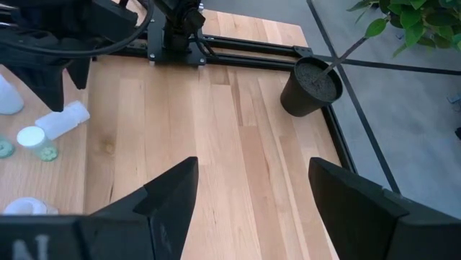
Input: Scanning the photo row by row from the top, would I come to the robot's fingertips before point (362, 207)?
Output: yes
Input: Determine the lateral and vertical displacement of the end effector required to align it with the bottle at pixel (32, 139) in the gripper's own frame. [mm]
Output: 253 millimetres to the left, 52 millimetres down
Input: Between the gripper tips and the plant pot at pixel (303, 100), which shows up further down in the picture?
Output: the gripper tips
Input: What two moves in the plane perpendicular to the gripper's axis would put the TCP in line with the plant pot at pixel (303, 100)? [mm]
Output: 143 millimetres to the right, 62 millimetres down
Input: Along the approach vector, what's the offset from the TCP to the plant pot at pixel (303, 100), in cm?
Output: approximately 39.8 centimetres
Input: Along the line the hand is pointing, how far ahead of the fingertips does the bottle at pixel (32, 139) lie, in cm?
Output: approximately 15.7 centimetres
